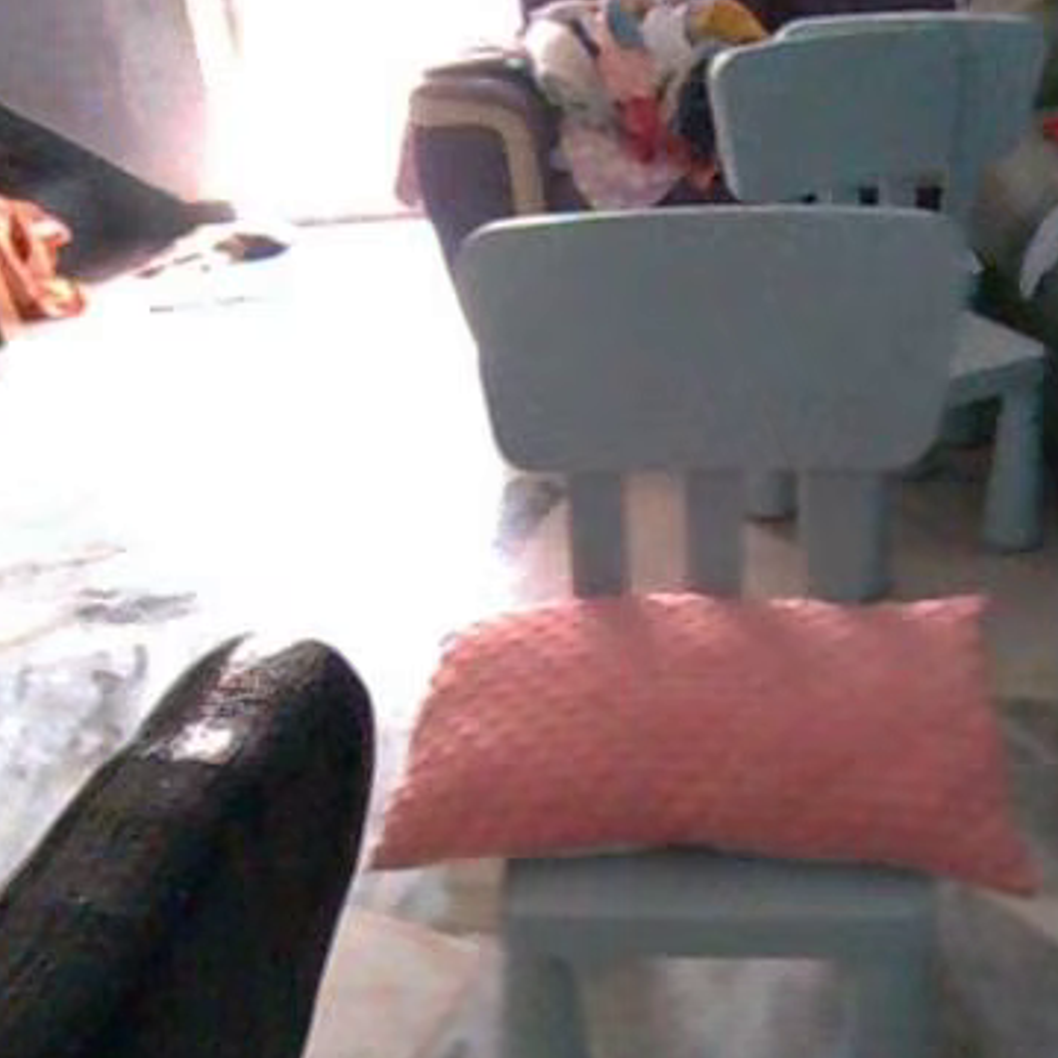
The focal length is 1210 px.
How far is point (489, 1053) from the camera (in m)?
1.022
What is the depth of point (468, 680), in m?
0.861
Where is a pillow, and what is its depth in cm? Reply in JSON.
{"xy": [794, 727], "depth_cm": 78.6}
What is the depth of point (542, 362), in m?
0.870
